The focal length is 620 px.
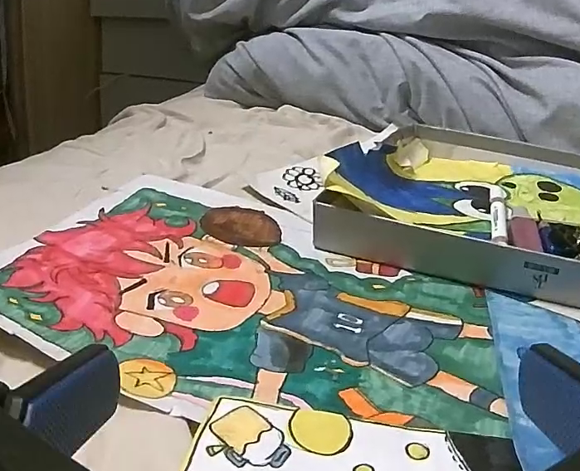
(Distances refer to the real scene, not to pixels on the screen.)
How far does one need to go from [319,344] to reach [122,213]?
0.694 ft

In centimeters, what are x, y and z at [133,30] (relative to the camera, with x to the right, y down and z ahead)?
(-33.6, -43.0, 123.7)

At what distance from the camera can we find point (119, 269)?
1.302 feet

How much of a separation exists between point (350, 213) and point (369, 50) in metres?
0.362

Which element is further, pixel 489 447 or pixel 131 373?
pixel 131 373

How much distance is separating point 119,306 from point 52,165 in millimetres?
279

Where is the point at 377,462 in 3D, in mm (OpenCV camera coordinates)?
(37, 99, 256)

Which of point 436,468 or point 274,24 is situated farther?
point 274,24

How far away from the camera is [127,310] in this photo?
0.355m

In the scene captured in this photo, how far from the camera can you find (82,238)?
1.410 ft

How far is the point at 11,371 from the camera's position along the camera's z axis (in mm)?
294

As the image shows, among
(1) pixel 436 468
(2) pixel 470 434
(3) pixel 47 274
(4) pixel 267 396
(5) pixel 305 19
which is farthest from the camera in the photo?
(5) pixel 305 19

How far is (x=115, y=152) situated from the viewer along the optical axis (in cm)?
61.6

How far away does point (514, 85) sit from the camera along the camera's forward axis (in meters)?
0.620

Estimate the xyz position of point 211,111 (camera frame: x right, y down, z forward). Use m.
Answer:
(-0.098, -0.152, 0.753)

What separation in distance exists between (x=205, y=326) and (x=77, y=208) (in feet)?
0.648

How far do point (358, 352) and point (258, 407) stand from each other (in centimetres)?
7.7

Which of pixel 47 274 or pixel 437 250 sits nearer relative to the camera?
pixel 47 274

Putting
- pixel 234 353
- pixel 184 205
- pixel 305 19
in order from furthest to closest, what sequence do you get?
pixel 305 19, pixel 184 205, pixel 234 353

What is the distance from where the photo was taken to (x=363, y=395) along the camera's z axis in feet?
0.996

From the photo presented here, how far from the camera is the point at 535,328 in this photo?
1.181 feet

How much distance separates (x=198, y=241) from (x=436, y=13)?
418 mm

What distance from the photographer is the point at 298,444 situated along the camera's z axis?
0.865 feet
